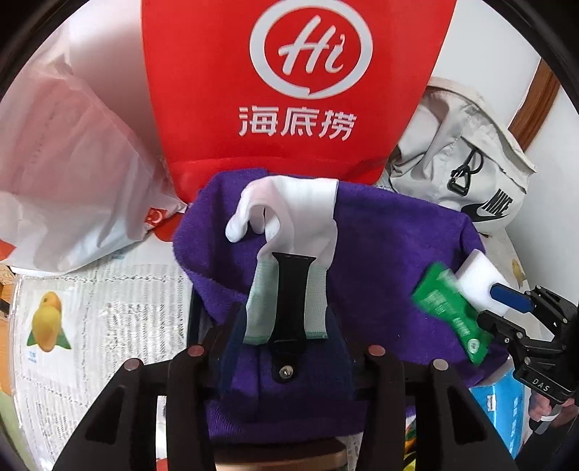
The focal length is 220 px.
distance from camera to the white glove located at (300, 203)?
Answer: 0.164 metres
If you measured from the camera, would the printed tablecloth located at (101, 319) or the purple towel located at (391, 250) be closer?
Answer: the printed tablecloth
What is the distance between the camera and the black strap located at (291, 294)?
Answer: 0.148 metres
whats closer to the camera the red Haidilao bag located at (290, 83) or the spot at (173, 401)
Answer: the spot at (173, 401)
In three-dimensional space, how far apart are the spot at (262, 242) and the printed tablecloth located at (101, 319)?
Answer: 0.166 metres
I want to know how far the white glove located at (300, 203) is from the black strap located at (291, 294).
Answer: 0.067 metres
